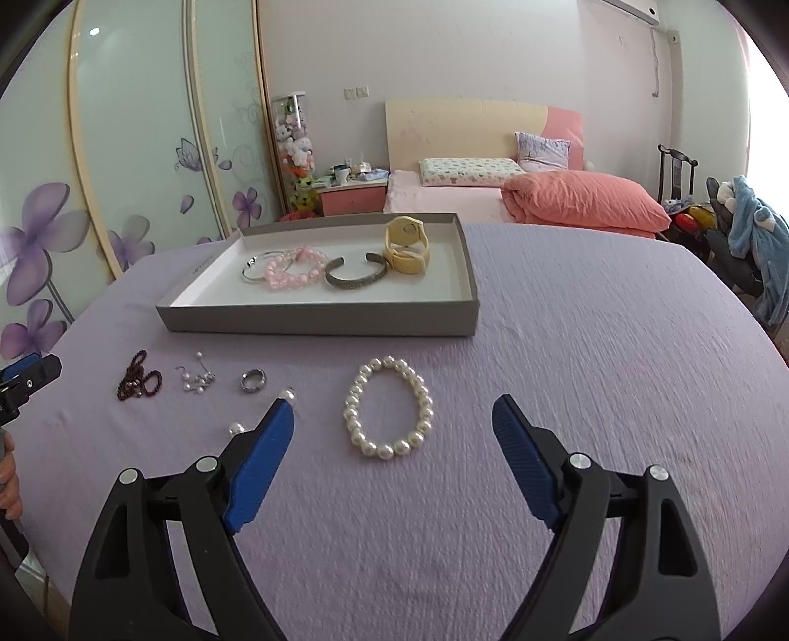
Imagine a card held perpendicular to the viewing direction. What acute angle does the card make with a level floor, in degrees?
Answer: 51 deg
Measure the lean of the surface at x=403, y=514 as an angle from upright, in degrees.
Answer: 90 deg
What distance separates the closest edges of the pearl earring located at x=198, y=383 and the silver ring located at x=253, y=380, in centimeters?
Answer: 3 cm
